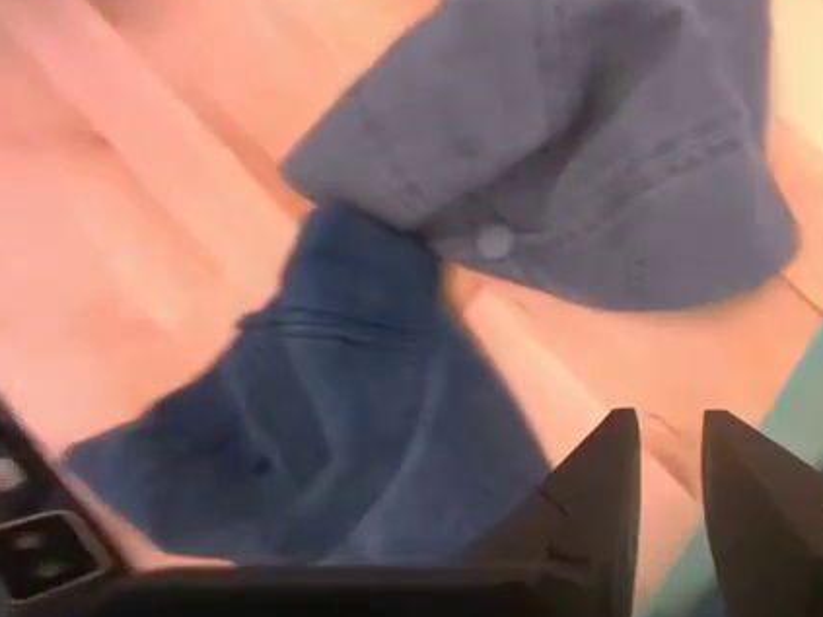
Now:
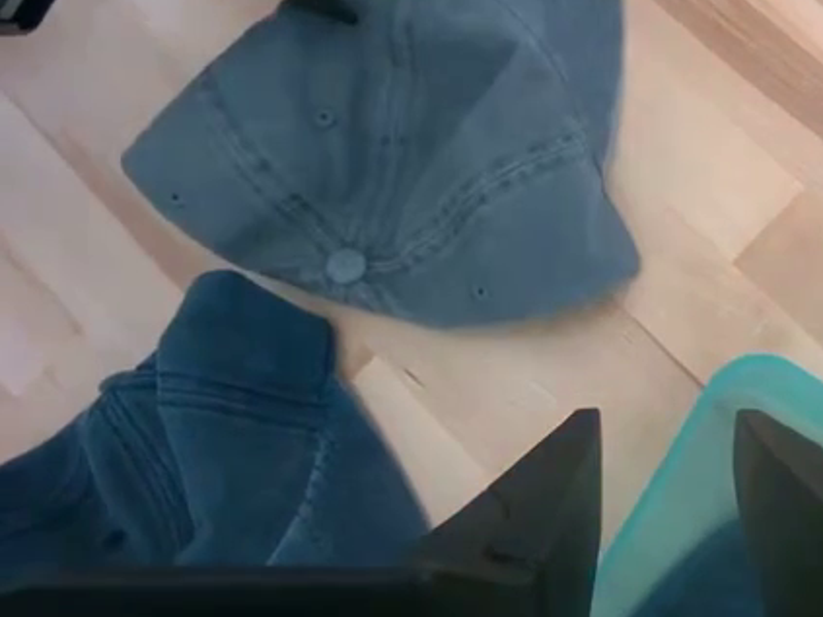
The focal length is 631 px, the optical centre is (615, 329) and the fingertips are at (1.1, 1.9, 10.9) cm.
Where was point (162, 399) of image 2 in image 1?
[287, 332]
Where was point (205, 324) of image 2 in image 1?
[318, 257]
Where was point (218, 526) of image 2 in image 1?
[350, 447]
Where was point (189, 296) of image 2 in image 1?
[303, 230]
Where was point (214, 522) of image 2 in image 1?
[347, 443]
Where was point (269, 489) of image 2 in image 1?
[391, 413]
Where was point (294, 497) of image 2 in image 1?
[413, 420]
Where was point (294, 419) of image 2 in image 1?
[406, 346]
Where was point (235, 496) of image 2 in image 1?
[363, 420]
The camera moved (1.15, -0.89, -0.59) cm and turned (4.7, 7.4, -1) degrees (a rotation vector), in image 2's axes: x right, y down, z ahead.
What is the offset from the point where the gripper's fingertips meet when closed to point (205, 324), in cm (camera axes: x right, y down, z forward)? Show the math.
In image 1: (318, 257)
Lens distortion: small
Corrected for the turn = (318, 257) rotated by (-4.7, -7.4, 1) degrees = (215, 300)
Shift in y = 300 − 324 = -24 px
Pixels from centre = 300 − 329 = -29 px
Depth = (focal length × move down − pixels from centre × move ahead) ÷ shift = (631 × (-0.89) − (-29) × (-0.59)) ÷ (-24) = (-561.59 − 17.11) ÷ (-24) = -578.7 ÷ (-24) = 24.1 cm
Right of the camera = (x − centre x) × depth ÷ focal length = (205 − 615) × 24.1 ÷ 631 = -15.7 cm
Down from the camera = (y − centre y) × depth ÷ focal length = (324 − 329) × 24.1 ÷ 631 = -0.2 cm
From the fingertips = (right, down, depth) − fingertips = (-15.7, -0.2, 24.1) − (1.1, 1.9, 10.9) = (-16.8, -2.1, 13.2) cm
Between the fingers? no
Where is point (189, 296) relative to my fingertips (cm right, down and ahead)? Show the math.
In image 1: (303, 230)
Lens distortion: small
Corrected for the turn = (303, 230) rotated by (-4.7, -7.4, 1) degrees = (199, 270)
Shift in y = 270 − 296 = -26 px
Pixels from centre = 270 − 329 = -59 px
Depth = (focal length × move down − pixels from centre × move ahead) ÷ shift = (631 × (-0.89) − (-59) × (-0.59)) ÷ (-26) = (-561.59 − 34.81) ÷ (-26) = -596.4 ÷ (-26) = 22.9 cm
Right of the camera ≈ -15.6 cm
Down from the camera ≈ -1.2 cm
From the fingertips = (right, down, depth) − fingertips = (-15.6, -1.2, 22.9) − (1.1, 1.9, 10.9) = (-16.7, -3.1, 12.0) cm
Between the fingers? no
